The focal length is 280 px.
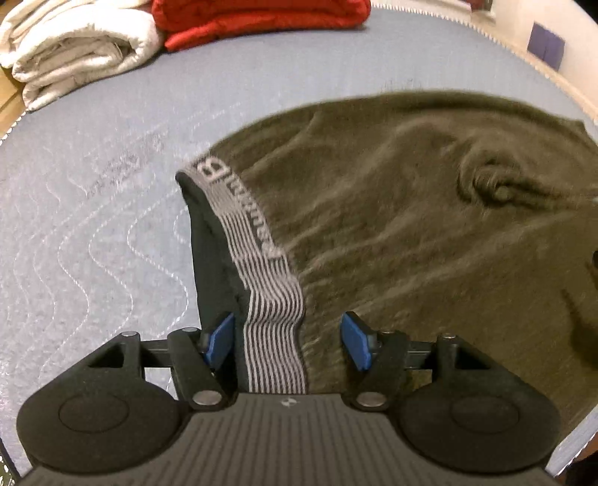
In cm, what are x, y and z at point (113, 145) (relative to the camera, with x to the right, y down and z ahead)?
(-26.5, -15.7, 32.8)

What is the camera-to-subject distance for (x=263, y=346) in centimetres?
15.5

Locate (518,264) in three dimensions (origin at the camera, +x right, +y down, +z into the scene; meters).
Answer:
(0.202, 0.012, 0.188)

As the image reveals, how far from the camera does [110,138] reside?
1.114 ft

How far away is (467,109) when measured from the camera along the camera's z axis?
32.6cm

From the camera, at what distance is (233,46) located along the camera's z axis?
1.737ft

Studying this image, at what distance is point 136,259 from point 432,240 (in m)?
0.253

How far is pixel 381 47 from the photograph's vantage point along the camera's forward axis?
499mm

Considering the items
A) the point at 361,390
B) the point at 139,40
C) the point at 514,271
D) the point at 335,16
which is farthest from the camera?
the point at 335,16

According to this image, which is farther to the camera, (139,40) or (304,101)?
(139,40)

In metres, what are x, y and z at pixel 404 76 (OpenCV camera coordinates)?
(0.206, -0.319, 0.403)

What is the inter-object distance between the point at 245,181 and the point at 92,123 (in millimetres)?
415

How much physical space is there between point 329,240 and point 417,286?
73 millimetres

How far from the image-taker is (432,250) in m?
0.199

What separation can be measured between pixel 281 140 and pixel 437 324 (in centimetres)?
21.4

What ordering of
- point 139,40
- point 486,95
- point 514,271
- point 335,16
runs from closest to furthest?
point 514,271 → point 486,95 → point 139,40 → point 335,16

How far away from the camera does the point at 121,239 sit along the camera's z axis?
234 mm

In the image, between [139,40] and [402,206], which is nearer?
[402,206]

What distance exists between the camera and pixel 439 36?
635 mm

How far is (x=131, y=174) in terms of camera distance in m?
0.285

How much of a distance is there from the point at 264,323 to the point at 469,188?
22.9 cm

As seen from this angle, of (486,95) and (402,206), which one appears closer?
(402,206)

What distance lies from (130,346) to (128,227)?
0.202 metres
